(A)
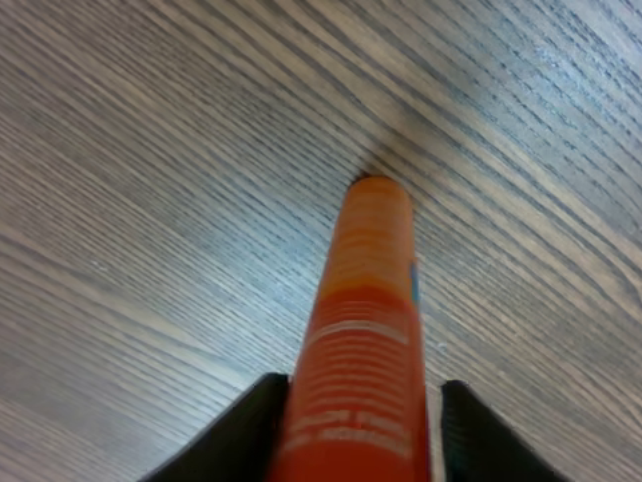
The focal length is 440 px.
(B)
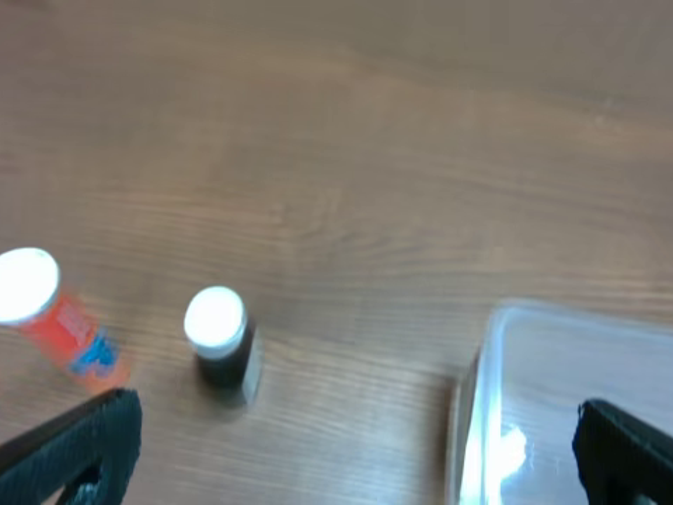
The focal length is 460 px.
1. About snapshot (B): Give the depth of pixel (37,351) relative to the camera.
Around 34.0 centimetres
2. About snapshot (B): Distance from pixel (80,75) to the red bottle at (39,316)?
Around 39.9 centimetres
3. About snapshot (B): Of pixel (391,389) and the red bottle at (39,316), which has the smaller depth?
The red bottle at (39,316)
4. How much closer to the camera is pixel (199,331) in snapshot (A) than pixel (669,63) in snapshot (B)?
28.1 centimetres
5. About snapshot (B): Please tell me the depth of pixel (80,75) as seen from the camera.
Around 51.9 centimetres
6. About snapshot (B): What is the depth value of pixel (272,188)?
Around 44.6 centimetres
